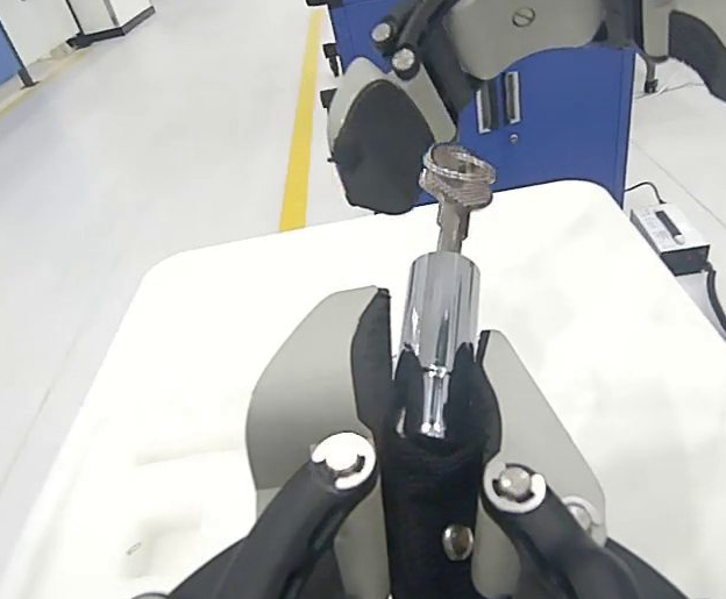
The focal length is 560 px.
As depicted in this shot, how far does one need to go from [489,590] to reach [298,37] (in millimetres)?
4791

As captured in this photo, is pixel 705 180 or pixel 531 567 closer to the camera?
pixel 531 567

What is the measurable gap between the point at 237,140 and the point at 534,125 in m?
2.013

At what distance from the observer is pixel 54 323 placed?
190.5cm

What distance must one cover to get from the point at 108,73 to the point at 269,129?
8.443 feet

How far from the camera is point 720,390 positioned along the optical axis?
0.402 m

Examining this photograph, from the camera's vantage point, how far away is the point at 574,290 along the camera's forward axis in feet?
1.779

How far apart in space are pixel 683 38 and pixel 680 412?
314 millimetres

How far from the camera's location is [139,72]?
4.566m

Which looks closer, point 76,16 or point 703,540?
point 703,540

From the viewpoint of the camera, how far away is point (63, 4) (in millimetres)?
5498

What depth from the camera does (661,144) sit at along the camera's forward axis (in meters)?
2.085

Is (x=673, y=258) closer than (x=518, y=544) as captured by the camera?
No

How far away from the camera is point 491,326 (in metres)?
0.529

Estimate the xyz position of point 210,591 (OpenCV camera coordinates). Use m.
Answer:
(-0.022, 0.042, 0.079)

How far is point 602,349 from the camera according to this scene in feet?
1.538

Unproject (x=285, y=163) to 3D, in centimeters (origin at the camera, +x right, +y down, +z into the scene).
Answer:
(-33.8, -60.0, 257.6)
